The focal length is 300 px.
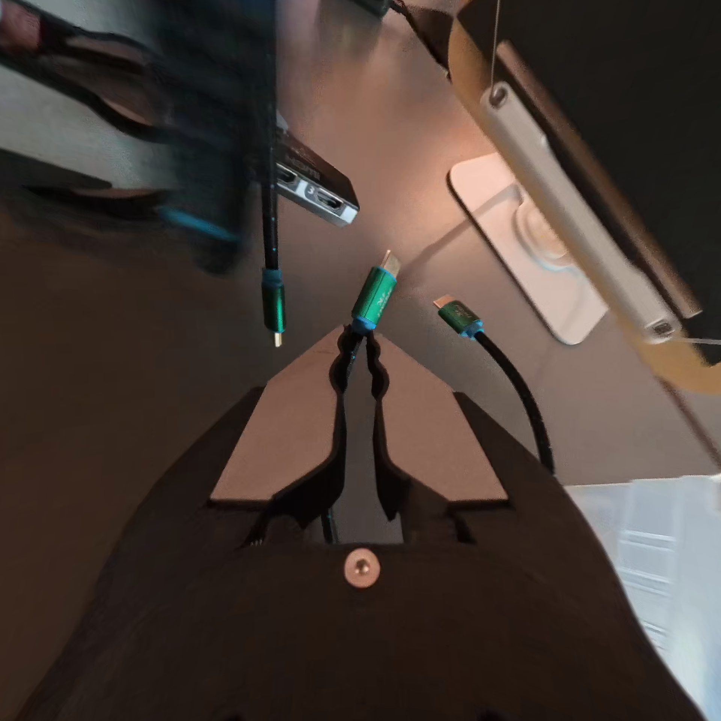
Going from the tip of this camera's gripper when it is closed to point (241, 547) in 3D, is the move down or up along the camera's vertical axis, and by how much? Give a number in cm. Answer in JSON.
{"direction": "down", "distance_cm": 4.8}

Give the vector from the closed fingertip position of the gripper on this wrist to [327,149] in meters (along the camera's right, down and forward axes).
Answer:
(-0.027, -0.165, 0.103)

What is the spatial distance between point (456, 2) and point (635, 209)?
51.8cm

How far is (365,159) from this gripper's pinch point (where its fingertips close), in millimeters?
204

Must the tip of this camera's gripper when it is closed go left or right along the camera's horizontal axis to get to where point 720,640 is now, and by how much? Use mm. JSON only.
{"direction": "right", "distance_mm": 162}

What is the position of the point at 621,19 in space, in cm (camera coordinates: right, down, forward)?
(15.2, -19.8, 17.6)

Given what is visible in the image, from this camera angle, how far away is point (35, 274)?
14.8 centimetres

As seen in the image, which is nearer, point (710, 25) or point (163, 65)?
point (163, 65)

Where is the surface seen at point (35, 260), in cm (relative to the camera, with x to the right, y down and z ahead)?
(-16.1, -5.0, 15.0)

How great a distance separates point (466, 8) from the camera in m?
0.20

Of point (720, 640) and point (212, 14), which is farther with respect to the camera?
point (720, 640)

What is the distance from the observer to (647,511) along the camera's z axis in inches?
7.37

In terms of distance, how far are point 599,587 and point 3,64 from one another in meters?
0.20

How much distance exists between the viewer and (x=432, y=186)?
0.30m

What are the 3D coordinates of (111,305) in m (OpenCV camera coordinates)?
(-0.130, -0.028, 0.157)

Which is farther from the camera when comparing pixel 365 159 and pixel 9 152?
pixel 365 159

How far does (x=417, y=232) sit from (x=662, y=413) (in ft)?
1.15

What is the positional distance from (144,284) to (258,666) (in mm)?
185

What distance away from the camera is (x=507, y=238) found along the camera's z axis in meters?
0.32

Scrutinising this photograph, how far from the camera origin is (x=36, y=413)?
0.437 ft

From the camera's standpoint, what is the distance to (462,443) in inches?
3.05

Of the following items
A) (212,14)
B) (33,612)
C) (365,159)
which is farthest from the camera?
(365,159)

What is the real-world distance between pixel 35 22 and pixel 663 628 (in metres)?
0.38

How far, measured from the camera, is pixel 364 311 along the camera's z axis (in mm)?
146

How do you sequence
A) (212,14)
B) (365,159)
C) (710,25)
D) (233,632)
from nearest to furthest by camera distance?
1. (233,632)
2. (212,14)
3. (710,25)
4. (365,159)

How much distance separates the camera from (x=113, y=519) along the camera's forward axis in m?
0.13

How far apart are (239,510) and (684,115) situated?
0.30 metres
